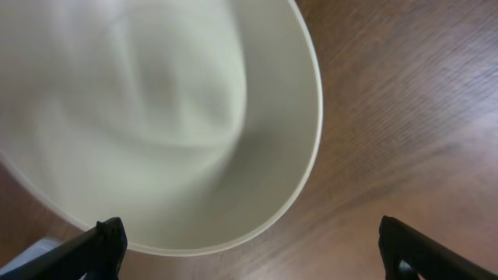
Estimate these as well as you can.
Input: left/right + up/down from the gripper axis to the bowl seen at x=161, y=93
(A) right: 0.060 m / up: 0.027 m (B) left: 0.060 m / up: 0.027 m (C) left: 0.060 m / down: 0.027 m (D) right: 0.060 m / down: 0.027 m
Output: B
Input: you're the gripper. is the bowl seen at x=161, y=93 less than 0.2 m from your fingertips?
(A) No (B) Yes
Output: B
